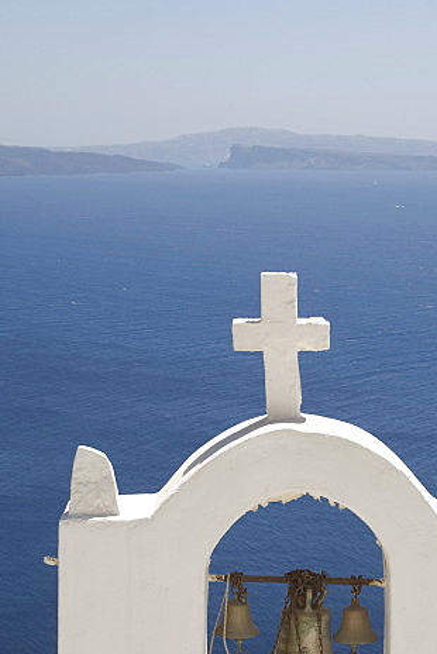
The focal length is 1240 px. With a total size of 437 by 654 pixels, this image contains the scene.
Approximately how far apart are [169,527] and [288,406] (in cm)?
72

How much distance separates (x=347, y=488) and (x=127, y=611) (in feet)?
3.47

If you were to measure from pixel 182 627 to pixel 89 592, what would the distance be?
1.37 ft

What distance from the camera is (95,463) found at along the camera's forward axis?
5256 millimetres

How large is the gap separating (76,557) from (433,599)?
4.98ft

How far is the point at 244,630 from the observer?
5.97 m

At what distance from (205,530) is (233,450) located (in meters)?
0.36

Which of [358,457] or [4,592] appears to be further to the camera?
[4,592]

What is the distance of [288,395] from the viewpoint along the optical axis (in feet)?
17.6

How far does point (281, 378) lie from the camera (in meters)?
5.37

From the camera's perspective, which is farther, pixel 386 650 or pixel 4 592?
pixel 4 592

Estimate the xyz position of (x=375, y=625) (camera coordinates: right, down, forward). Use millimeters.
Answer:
(3858, 7334, 30347)

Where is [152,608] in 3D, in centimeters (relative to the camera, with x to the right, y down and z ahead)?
(-27, 119, 527)

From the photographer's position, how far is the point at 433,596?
525cm

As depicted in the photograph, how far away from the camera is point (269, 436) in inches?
206

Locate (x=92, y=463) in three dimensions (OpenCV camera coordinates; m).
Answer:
(-0.53, 0.57, 5.26)

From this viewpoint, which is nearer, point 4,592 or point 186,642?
point 186,642

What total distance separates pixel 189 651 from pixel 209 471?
0.77 meters

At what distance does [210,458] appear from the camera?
521 cm

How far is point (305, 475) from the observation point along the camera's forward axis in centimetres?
526

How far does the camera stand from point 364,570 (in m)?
33.7
